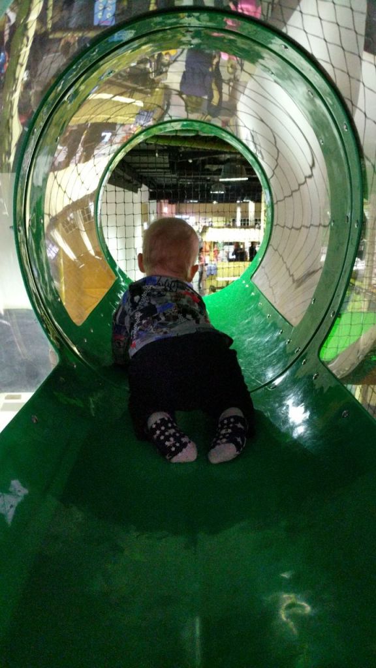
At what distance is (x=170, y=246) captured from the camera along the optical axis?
5.81 feet

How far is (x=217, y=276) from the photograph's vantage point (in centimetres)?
594

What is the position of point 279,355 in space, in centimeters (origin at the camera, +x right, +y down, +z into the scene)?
(31, 7, 189)

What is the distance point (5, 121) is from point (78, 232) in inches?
58.2

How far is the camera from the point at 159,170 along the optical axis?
17.5 feet

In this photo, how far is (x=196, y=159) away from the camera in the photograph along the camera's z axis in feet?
14.8

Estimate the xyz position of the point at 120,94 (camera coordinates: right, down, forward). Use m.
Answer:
(-0.29, -1.01, 2.33)

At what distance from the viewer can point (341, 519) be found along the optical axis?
98 centimetres

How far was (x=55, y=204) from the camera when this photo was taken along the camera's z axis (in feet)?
6.99

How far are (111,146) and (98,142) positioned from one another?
16 cm

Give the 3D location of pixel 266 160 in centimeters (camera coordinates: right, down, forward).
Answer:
(39, -86, 273)

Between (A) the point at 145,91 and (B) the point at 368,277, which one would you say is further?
(A) the point at 145,91

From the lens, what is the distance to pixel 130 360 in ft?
5.20

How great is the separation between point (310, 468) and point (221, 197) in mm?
4970

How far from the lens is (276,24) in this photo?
135 centimetres

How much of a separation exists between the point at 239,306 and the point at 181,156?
2051 mm

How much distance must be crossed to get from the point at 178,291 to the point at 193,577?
0.94 meters

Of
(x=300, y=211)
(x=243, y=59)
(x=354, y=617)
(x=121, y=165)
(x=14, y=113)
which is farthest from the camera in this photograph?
(x=121, y=165)

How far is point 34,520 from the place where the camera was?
3.22ft

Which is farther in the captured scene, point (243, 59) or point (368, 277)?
point (243, 59)

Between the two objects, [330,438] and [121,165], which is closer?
[330,438]

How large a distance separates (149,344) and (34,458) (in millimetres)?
460

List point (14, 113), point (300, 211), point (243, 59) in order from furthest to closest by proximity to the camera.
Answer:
1. point (300, 211)
2. point (243, 59)
3. point (14, 113)
